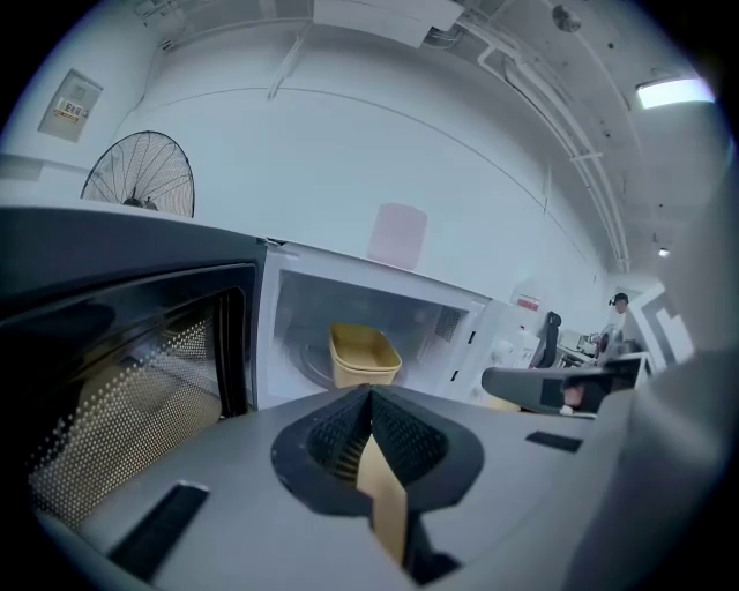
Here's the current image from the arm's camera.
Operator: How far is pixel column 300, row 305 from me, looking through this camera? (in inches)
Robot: 18.0in
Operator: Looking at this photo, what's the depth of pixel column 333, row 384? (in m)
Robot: 0.283m
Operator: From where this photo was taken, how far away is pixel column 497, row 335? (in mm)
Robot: 267mm
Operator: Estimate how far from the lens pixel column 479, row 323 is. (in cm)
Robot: 28.4cm
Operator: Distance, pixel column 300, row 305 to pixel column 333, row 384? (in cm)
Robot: 25.0cm
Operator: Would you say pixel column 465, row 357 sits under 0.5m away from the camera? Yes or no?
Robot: Yes
